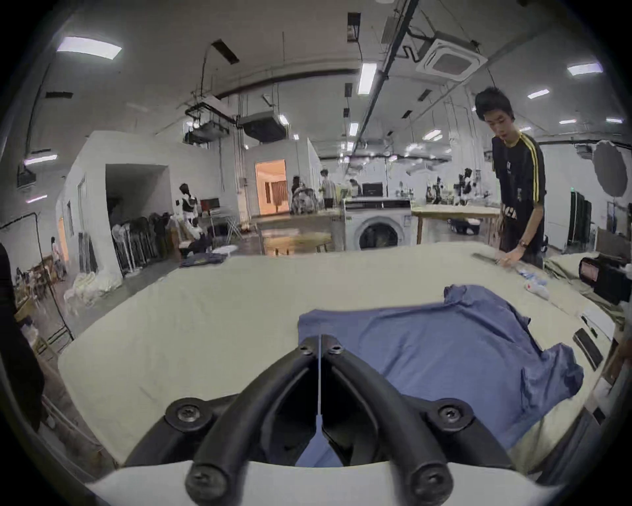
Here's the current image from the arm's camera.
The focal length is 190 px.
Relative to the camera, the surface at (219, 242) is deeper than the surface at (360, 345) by 4.24 m.
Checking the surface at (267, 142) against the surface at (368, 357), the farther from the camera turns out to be the surface at (267, 142).
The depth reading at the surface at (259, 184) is 6.34 m.
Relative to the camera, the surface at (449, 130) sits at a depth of 4.74 m.
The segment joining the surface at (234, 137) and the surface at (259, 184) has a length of 1.95 m.
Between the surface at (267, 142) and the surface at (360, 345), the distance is 7.00 m.
